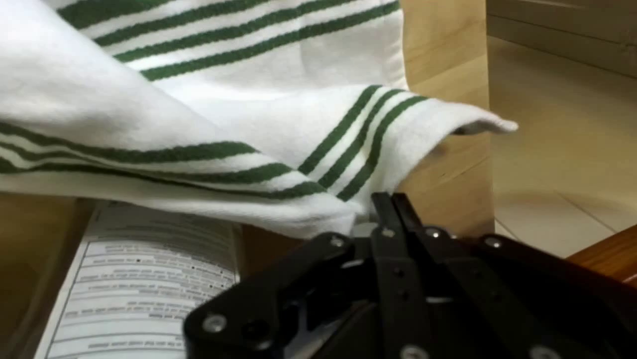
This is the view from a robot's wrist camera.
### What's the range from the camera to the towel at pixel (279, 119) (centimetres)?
Looking through the camera, the towel at pixel (279, 119) is about 19.3 centimetres away.

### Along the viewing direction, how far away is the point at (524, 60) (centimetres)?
The point at (524, 60) is at a depth of 72.5 centimetres.

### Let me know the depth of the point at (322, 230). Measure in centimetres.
Looking through the camera, the point at (322, 230) is about 16.6 centimetres away.

